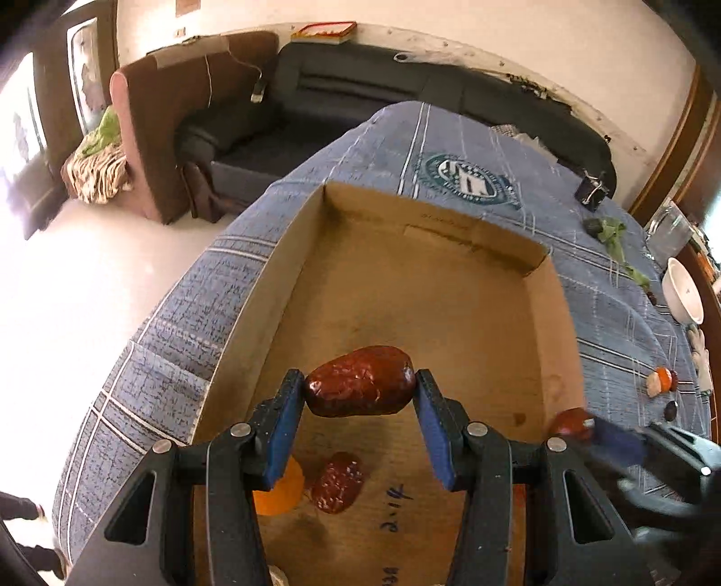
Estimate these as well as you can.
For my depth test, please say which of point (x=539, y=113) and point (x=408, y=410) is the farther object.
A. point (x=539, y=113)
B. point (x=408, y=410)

A

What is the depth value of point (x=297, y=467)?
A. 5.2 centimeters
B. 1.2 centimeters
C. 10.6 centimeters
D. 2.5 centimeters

C

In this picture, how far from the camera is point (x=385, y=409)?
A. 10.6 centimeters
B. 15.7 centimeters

A

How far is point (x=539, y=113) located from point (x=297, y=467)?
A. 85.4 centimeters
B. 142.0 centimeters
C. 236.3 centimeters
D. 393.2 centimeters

B

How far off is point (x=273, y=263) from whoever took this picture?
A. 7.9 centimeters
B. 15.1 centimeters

B

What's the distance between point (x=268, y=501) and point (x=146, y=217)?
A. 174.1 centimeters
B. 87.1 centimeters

A

